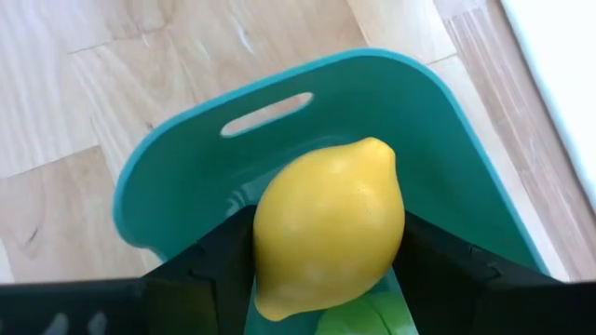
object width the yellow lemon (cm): 4
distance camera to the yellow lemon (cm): 8
